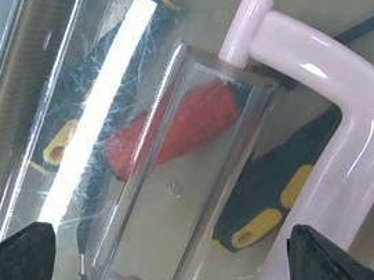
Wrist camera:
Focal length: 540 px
Compute the depth of point (28, 236) in camera coordinates.
A. 45 millimeters
B. 130 millimeters
C. 91 millimeters
D. 64 millimeters
B
Tell me how far it is between point (295, 250) and the pink handle seen at (363, 118).
A. 29 millimeters
B. 40 millimeters
B
Which one's nearer, point (142, 55) or the pink handle seen at (363, 118)?
A. point (142, 55)
B. the pink handle seen at (363, 118)
B
